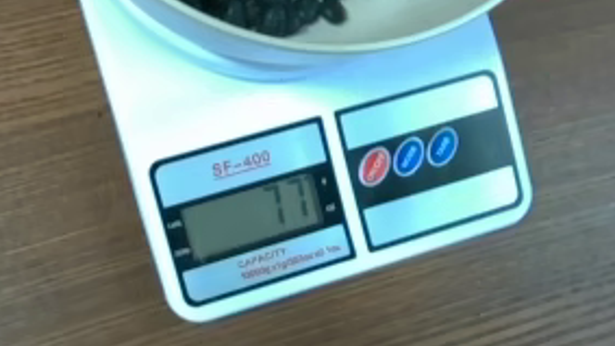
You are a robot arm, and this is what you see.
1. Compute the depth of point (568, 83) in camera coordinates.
In this image, the depth of point (568, 83) is roughly 32.7 cm.
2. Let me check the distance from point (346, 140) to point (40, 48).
Taking depth into account, point (346, 140) and point (40, 48) are 12.4 cm apart.
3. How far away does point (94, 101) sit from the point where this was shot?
Along the camera's viewing axis, point (94, 101) is 27.1 cm out.
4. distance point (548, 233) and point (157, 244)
The straight-line distance between point (548, 233) and point (157, 244) is 16.8 cm.
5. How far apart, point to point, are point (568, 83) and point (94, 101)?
The 3D distance between point (568, 83) and point (94, 101) comes to 20.3 cm.
